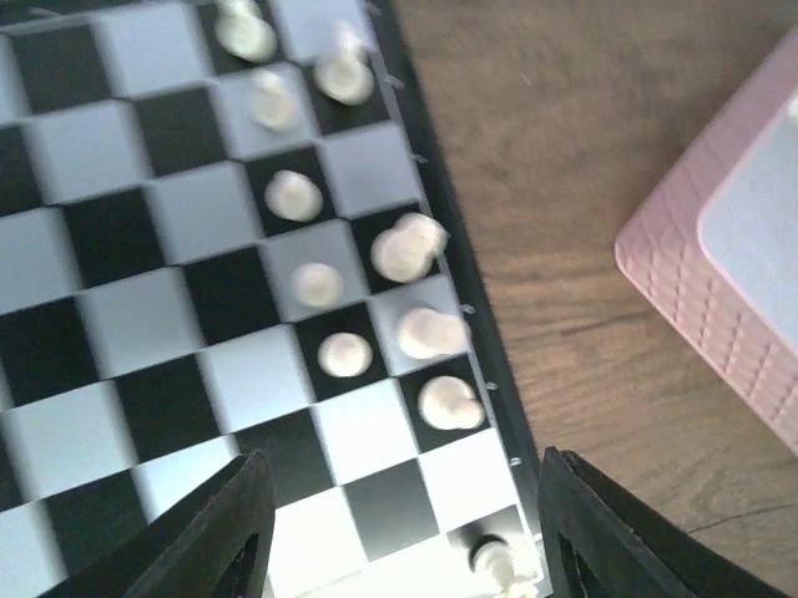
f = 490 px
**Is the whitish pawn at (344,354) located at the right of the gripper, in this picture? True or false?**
false

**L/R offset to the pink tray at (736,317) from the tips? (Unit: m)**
0.130 meters to the right, approximately.

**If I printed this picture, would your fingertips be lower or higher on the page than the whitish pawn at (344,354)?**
In the picture, the fingertips appear lower than the whitish pawn at (344,354).

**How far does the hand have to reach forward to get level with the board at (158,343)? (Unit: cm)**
7.8 centimeters or so.

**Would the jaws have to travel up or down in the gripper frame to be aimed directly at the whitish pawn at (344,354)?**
The gripper should go down.

